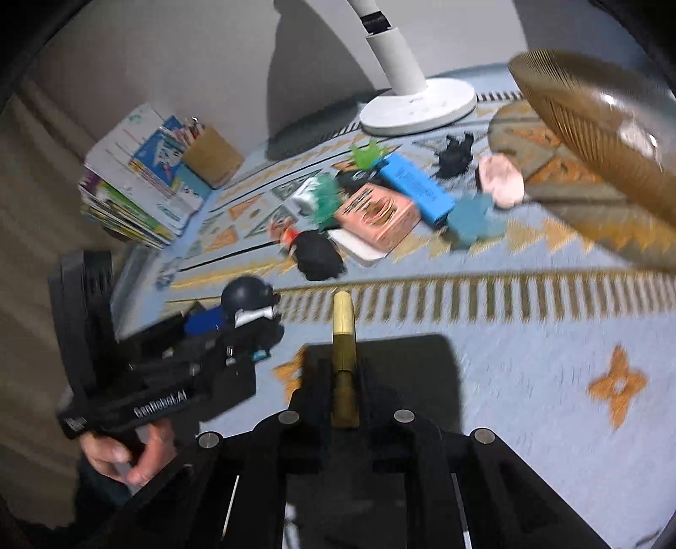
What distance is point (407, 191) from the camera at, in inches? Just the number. 6.7
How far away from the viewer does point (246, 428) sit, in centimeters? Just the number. 16.9
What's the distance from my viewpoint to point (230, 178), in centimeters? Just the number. 47.0
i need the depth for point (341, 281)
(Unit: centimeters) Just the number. 18.7
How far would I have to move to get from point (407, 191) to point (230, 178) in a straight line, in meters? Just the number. 0.446
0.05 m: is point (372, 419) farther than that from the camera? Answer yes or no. yes
